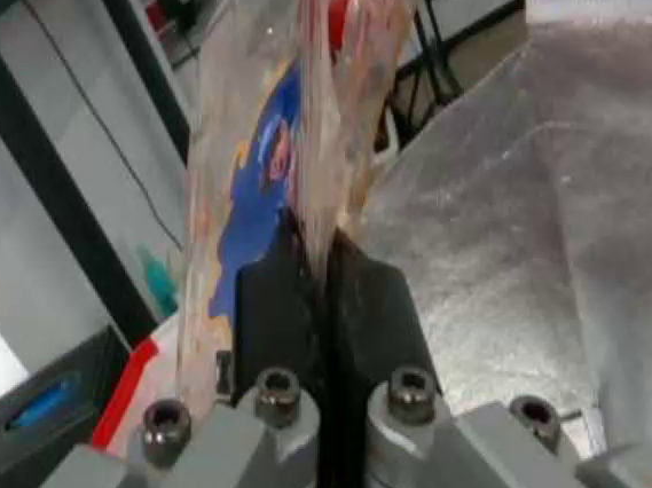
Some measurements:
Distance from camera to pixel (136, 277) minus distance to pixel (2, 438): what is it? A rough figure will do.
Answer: Roughly 43cm.
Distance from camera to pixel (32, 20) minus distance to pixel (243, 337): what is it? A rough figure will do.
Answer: Roughly 84cm.
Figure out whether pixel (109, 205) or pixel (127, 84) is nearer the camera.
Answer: Pixel (109, 205), it seems.
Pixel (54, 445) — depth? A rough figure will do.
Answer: About 61cm from the camera.
